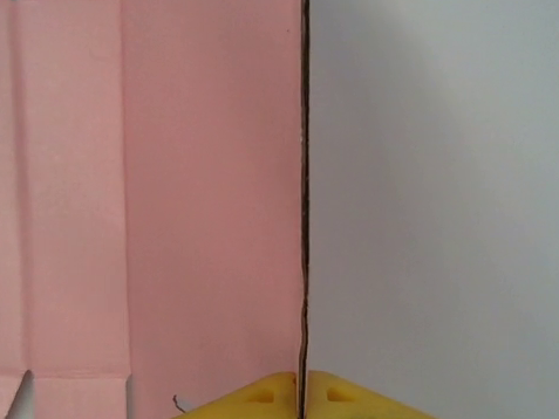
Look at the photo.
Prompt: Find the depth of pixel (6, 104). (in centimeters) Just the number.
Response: 17.7

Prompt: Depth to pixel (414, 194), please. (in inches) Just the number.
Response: 10.4

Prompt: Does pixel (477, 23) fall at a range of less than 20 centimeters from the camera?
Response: No

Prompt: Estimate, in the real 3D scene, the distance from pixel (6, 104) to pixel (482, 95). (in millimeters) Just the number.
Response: 268

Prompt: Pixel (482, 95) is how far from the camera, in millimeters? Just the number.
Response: 297

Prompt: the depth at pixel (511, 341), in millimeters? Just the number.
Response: 256

